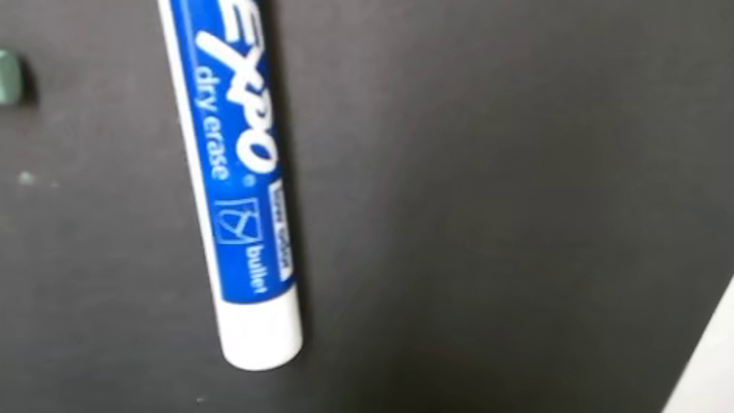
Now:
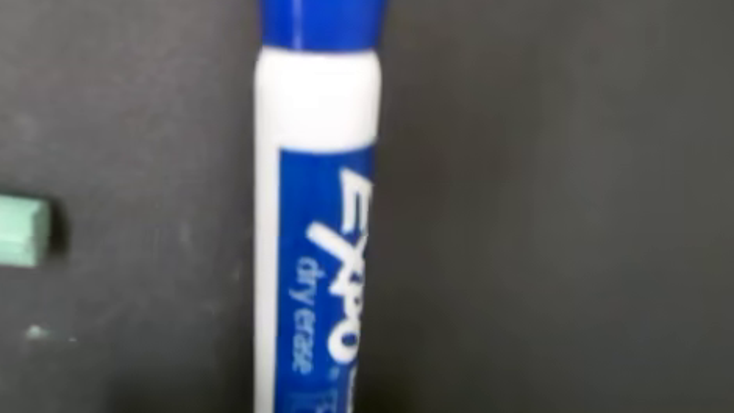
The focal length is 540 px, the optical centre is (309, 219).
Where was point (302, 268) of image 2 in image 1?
[200, 76]
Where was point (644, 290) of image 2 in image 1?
[566, 116]
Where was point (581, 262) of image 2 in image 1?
[494, 89]
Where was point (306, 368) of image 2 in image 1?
[224, 174]
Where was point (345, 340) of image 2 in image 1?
[255, 150]
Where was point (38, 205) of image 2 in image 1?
[3, 53]
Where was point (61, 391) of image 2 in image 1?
[56, 234]
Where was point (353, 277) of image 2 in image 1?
[249, 88]
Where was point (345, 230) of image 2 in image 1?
[230, 40]
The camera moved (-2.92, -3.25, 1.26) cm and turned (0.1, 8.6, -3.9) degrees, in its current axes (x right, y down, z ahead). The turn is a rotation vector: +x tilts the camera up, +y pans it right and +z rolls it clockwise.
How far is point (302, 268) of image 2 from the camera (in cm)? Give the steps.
Same point in image 1: (200, 76)
Lens distortion: small
Corrected for the turn = (200, 76) rotated by (-0.1, -8.6, 3.9) degrees = (123, 61)
Disparity in y = 61 - 268 = -207 px
Pixels from centre = 61 - 219 = -158 px
Depth = (focal length · move down - pixels from centre · move ahead) / disparity = (540 · (-3.25) - (-158) · 1.26) / (-207) = (-1755 - (-199.08)) / (-207) = -1555.92 / (-207) = 7.5 cm
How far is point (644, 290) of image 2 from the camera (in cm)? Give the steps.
Same point in image 1: (566, 116)
Lens distortion: small
Corrected for the turn = (566, 116) rotated by (-0.1, -8.6, 3.9) degrees = (478, 137)
Disparity in x = 478 - 644 = -166 px
Pixels from centre = 478 - 309 = 169 px
Depth = (focal length · move right - pixels from centre · move ahead) / disparity = (540 · (-2.92) - 169 · 1.26) / (-166) = (-1576.8 - 212.94) / (-166) = -1789.74 / (-166) = 10.8 cm
